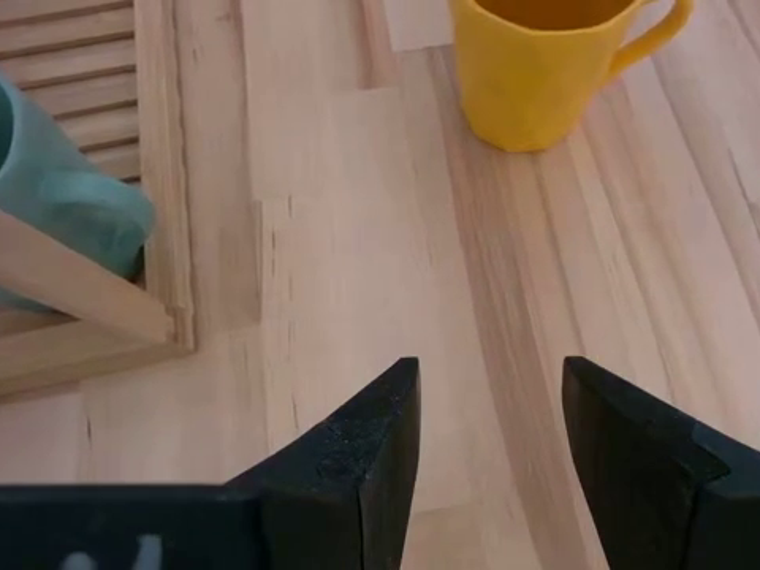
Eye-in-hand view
<question>If someone meant to list the yellow-rimmed mug at (539, 53) and the green mug at (18, 163) from left to right but mistakenly went right to left, which would they name first, the green mug at (18, 163) or the yellow-rimmed mug at (539, 53)?</question>
<answer>the yellow-rimmed mug</answer>
<question>Always grabbing the leftmost remaining item in view, which of the handle at (668, 26) or the green mug at (18, 163) gets picked second?</question>
<answer>the handle</answer>
<question>If I drag the yellow-rimmed mug at (539, 53) straight toward the handle at (668, 26), which way does it move in the image, left or right?</question>
<answer>right</answer>
